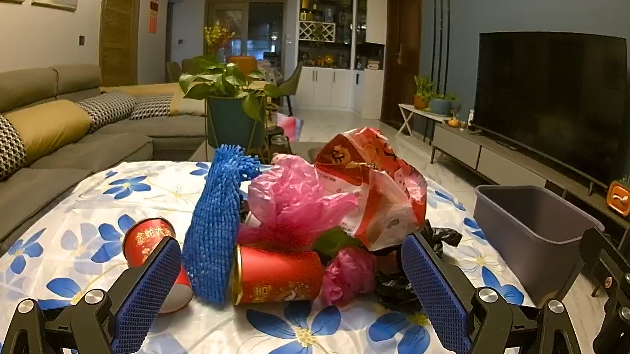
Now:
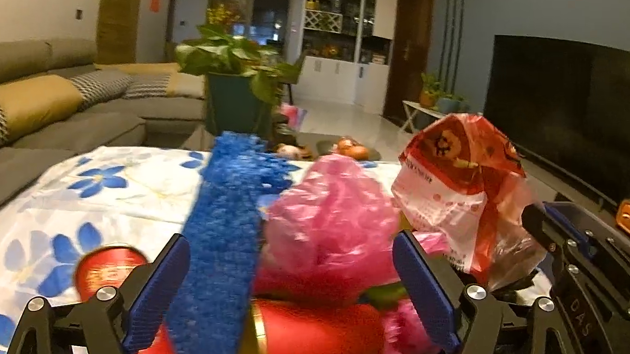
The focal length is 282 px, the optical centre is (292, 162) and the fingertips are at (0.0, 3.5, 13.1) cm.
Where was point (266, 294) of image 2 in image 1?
[245, 240]
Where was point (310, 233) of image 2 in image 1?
[272, 196]
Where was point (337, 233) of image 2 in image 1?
[288, 197]
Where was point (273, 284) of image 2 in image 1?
[249, 232]
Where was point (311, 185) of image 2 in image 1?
[273, 171]
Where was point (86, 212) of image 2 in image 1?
[122, 208]
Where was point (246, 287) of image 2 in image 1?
[232, 235]
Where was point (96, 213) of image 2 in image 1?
[130, 208]
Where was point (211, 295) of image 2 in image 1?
[212, 243]
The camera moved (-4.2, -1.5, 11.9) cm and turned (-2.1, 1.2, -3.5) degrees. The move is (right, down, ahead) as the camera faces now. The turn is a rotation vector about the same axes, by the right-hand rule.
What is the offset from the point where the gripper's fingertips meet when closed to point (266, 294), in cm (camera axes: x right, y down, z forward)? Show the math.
Match in image 1: (245, 240)
Lens distortion: small
With the camera's turn undone = (245, 240) rotated by (2.1, -1.2, 3.5) degrees = (235, 226)
Shift in y = 226 - 294 = -68 px
Pixels from centre = 226 - 162 = 64 px
Depth = (focal length × move down - pixels from centre × move ahead) / shift = (282 × (-1.5) - 64 × 11.9) / (-68) = (-423 - 761.6) / (-68) = -1184.6 / (-68) = 17.4 cm
Right of the camera ≈ -1.8 cm
Down from the camera ≈ 8.9 cm
From the fingertips = (right, down, depth) - fingertips = (-1.8, 8.9, 17.4) - (0.0, 3.5, 13.1) = (-1.8, 5.4, 4.3) cm
Between the fingers? no
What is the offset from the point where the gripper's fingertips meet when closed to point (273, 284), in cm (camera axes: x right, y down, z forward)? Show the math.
Match in image 1: (249, 232)
Lens distortion: small
With the camera's turn undone = (249, 232) rotated by (2.1, -1.2, 3.5) degrees = (239, 218)
Shift in y = 218 - 284 = -66 px
Pixels from centre = 218 - 162 = 56 px
Depth = (focal length × move down - pixels from centre × move ahead) / shift = (282 × (-1.5) - 56 × 11.9) / (-66) = (-423 - 666.4) / (-66) = -1089.4 / (-66) = 16.5 cm
Right of the camera ≈ -1.2 cm
Down from the camera ≈ 7.6 cm
From the fingertips = (right, down, depth) - fingertips = (-1.2, 7.6, 16.5) - (0.0, 3.5, 13.1) = (-1.2, 4.1, 3.4) cm
Between the fingers? no
